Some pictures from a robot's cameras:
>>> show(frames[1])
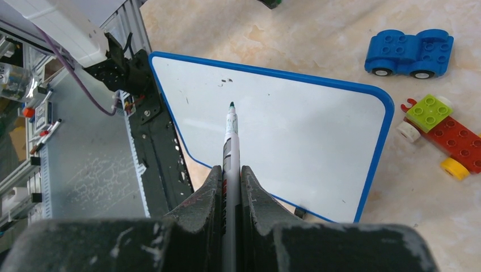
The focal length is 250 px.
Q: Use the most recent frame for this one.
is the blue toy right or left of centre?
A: right
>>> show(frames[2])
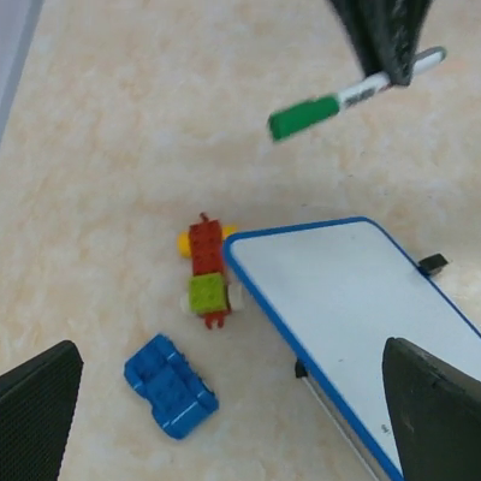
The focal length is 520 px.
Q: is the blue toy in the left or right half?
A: left
